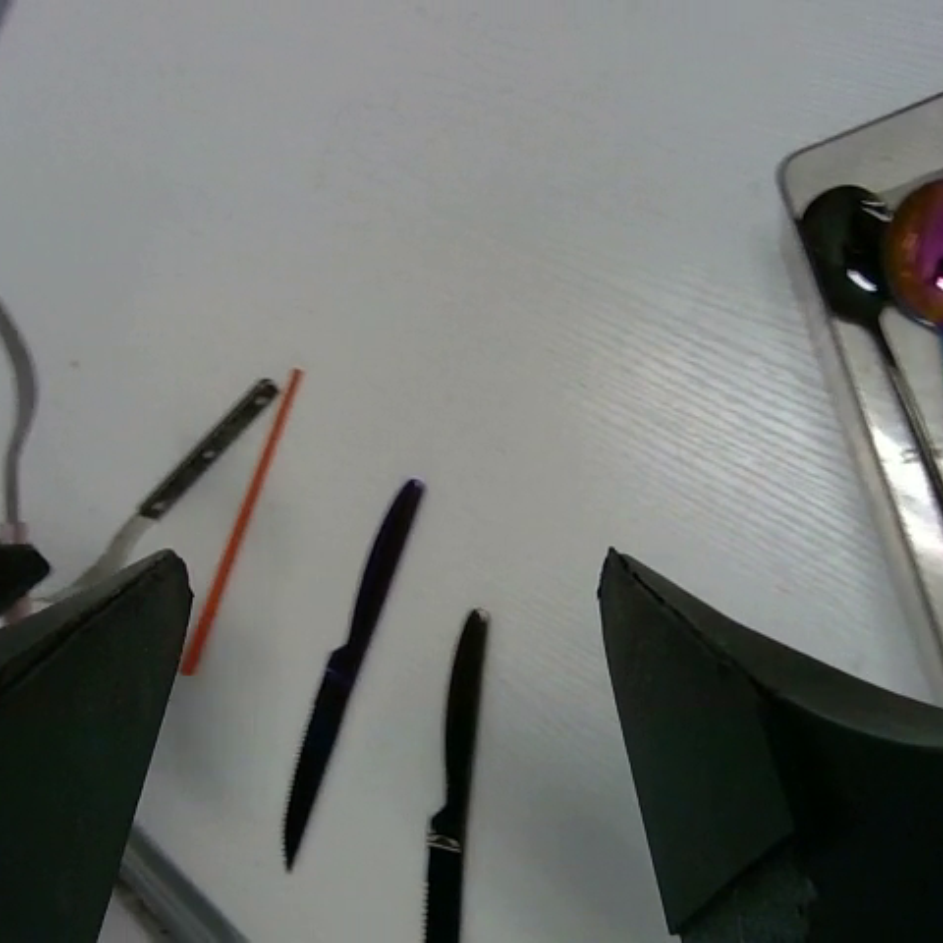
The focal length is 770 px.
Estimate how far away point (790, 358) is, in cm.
33.5
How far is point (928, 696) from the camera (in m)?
0.297
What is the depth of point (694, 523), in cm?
34.3
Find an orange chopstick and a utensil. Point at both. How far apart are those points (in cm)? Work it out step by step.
Orange chopstick: at (262, 466), depth ≈ 44.6 cm
Utensil: at (340, 672), depth ≈ 40.6 cm
Offset across the image ≈ 12.0 cm
Depth offset = 44.6 - 40.6 = 4.0 cm
Straight-line distance = √(offset across the image² + depth offset²) = √(12.0² + 4.0²) = 12.6 cm
